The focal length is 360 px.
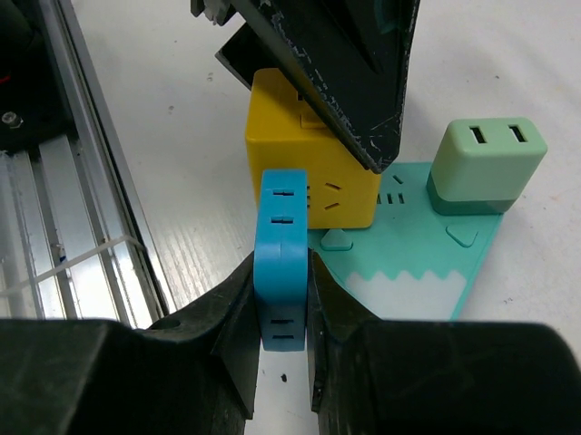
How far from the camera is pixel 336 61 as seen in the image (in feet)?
0.388

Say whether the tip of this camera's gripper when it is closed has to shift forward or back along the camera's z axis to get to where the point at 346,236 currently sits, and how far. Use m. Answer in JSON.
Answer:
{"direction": "forward", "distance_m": 0.035}

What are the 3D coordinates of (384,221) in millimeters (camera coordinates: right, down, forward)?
(46, 3, 191)

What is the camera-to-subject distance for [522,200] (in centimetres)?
23.3

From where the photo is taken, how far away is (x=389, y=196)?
0.658 ft

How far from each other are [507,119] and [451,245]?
65mm

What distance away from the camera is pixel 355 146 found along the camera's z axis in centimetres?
13.4

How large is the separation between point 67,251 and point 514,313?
0.281m

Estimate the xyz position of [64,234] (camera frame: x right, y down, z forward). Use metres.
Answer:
(-0.156, 0.012, 0.237)

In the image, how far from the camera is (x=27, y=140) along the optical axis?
0.260 meters

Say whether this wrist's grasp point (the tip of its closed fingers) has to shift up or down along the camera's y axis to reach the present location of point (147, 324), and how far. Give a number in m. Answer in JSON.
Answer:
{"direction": "down", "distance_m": 0.047}

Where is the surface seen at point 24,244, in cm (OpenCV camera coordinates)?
(-18.2, 1.9, 23.4)

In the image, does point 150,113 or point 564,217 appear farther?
point 150,113

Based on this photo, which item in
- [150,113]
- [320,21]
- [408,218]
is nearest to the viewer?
[320,21]

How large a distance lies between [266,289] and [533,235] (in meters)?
0.200

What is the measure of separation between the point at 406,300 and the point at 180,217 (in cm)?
15.4

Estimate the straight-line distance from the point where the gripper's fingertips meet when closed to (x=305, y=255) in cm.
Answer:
4.1

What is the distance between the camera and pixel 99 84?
29.2 centimetres

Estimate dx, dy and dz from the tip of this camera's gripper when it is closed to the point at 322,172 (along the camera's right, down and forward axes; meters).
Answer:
(0.016, -0.037, 0.004)

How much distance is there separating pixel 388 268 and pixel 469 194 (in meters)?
0.055

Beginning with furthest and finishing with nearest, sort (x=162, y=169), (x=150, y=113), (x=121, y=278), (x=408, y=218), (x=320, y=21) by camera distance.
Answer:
(x=150, y=113)
(x=162, y=169)
(x=121, y=278)
(x=408, y=218)
(x=320, y=21)

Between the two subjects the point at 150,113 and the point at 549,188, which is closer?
the point at 549,188

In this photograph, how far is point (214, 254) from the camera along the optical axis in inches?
9.03

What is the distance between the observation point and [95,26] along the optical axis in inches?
12.58

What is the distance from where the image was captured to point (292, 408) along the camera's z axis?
6.6 cm

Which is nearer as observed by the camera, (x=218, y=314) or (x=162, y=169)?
(x=218, y=314)

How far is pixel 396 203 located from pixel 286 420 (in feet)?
0.421
